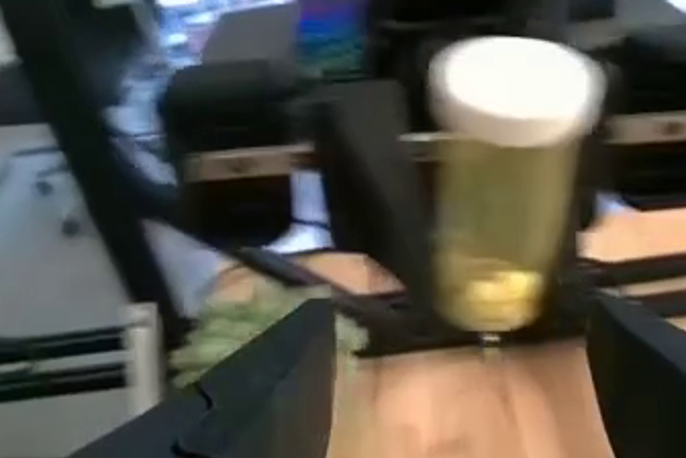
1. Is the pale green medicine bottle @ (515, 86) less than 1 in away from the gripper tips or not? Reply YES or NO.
NO
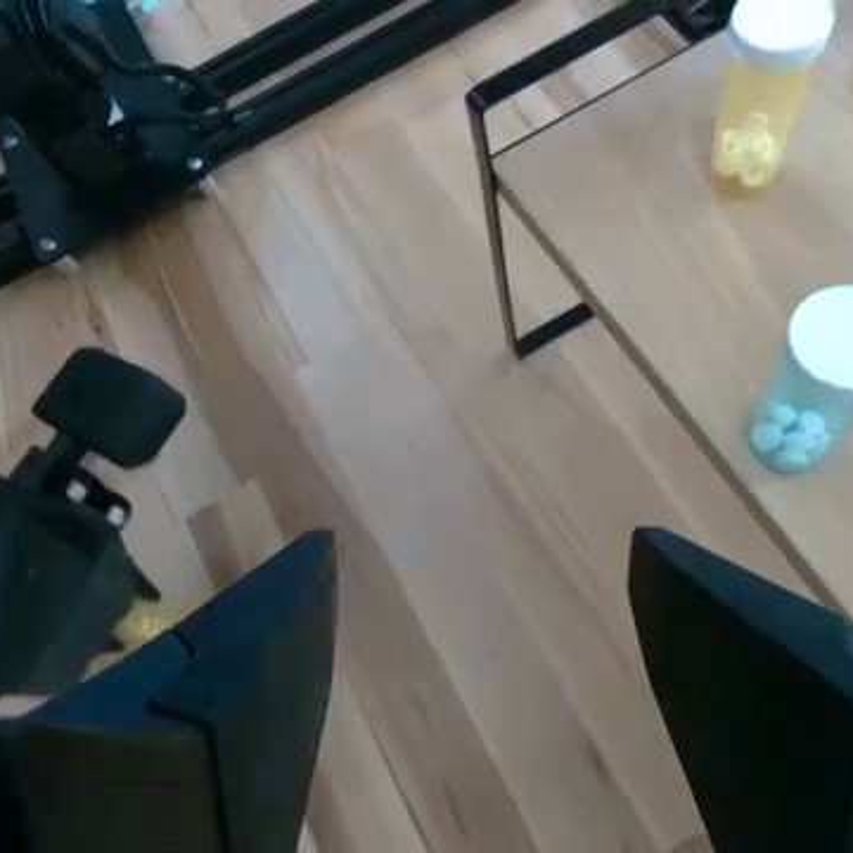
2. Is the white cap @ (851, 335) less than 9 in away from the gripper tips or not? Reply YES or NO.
YES
